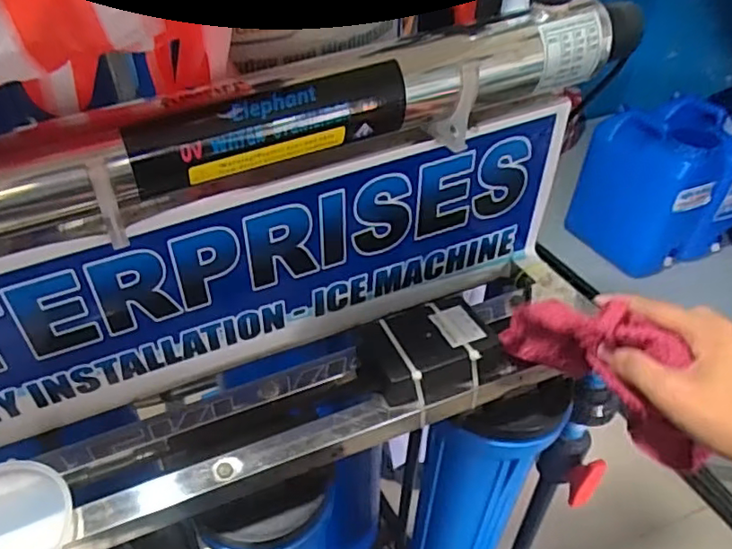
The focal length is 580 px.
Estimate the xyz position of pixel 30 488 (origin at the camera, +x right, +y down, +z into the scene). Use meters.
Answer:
(-0.246, 0.158, 0.390)

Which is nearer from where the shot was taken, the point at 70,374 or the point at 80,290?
the point at 80,290

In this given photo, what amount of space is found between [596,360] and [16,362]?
423mm

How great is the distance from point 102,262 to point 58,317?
0.183ft

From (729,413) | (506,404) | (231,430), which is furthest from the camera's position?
(506,404)

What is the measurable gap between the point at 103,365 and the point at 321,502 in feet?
0.683

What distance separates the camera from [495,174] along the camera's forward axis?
0.517 m

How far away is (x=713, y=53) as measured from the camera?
7.429 feet

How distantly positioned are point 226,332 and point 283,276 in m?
0.070

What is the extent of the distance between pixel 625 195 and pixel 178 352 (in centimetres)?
163.1

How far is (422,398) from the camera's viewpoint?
456 millimetres

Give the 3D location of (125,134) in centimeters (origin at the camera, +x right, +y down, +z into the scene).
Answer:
(-14.5, -8.5, 33.4)

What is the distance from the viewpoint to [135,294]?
1.368 feet

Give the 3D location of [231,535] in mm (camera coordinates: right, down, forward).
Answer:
(-105, 203, 435)

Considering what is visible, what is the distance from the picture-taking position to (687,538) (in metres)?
1.316

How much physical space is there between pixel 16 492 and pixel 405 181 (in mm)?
379

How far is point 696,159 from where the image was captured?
5.379ft

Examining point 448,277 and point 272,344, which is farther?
point 448,277

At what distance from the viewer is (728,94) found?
1850mm

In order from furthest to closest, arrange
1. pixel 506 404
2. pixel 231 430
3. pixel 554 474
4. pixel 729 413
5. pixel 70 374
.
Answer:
pixel 554 474 > pixel 506 404 > pixel 231 430 > pixel 70 374 > pixel 729 413

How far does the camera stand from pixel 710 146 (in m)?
1.621

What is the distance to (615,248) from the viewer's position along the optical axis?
1906 millimetres

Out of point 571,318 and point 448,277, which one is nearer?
point 571,318
